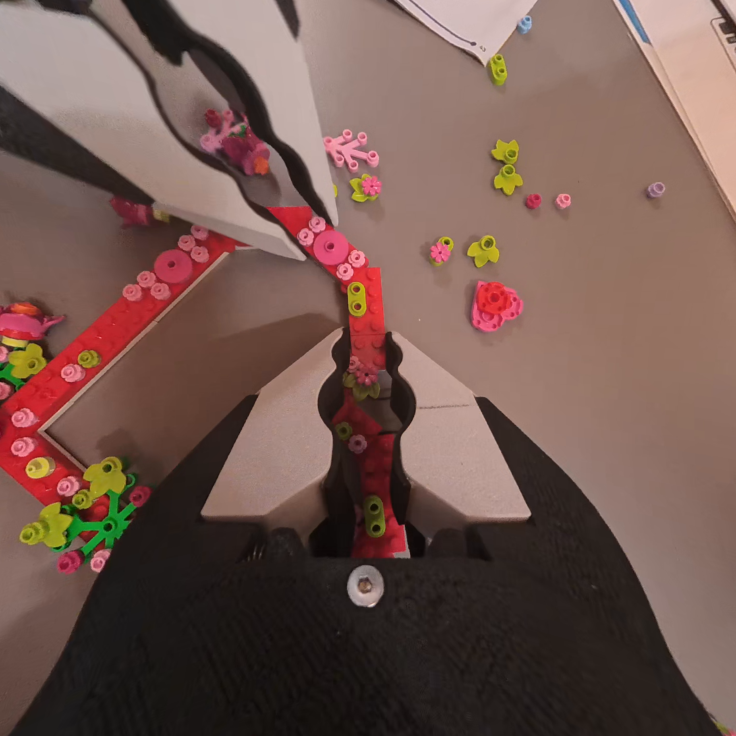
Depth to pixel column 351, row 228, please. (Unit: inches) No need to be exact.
6 inches
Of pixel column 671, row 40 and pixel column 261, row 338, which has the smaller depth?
pixel column 261, row 338
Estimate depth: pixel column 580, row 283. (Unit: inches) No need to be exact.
7 inches
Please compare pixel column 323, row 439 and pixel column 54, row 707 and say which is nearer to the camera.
pixel column 54, row 707
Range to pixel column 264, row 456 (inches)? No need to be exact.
3 inches
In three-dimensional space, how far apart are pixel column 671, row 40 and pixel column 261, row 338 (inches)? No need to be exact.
12 inches
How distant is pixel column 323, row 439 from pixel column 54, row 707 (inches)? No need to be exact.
2 inches
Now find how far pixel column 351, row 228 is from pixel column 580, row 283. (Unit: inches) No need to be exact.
5 inches
